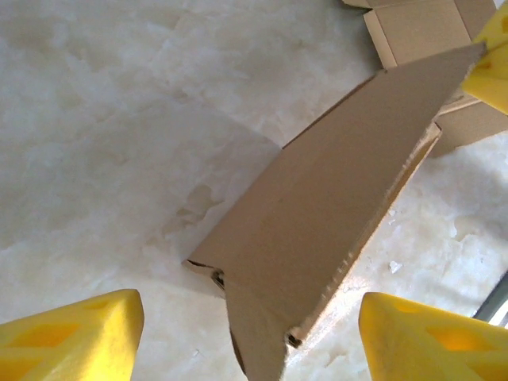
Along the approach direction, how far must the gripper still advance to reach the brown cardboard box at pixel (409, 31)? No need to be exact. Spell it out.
Fifteen inches
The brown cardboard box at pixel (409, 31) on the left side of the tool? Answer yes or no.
No
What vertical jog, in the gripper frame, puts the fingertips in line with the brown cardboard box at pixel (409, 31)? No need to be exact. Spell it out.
Three inches up
